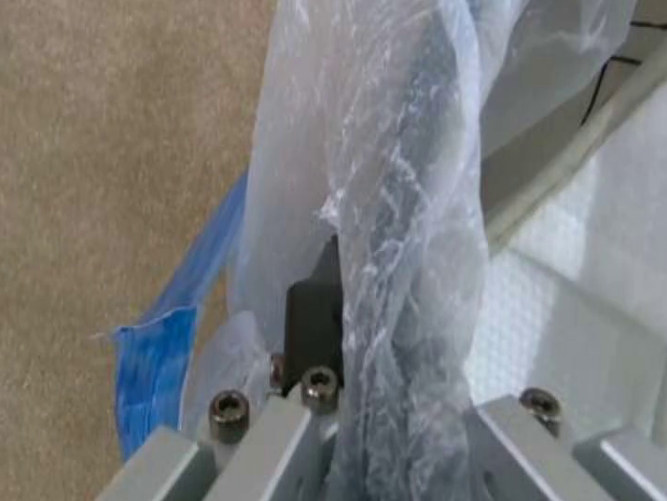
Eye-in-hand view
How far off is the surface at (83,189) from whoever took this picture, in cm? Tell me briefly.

41.1cm or so.

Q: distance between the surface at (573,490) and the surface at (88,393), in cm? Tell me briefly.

About 38.5cm.

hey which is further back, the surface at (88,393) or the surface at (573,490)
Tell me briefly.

That would be the surface at (88,393).

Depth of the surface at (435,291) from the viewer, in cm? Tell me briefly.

Roughly 10.3cm from the viewpoint.

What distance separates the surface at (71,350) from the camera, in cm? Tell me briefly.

Approximately 37.1cm.

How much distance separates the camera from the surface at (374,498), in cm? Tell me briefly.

I'd estimate 9.0cm.

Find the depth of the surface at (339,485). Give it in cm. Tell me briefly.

That's 9.2cm.

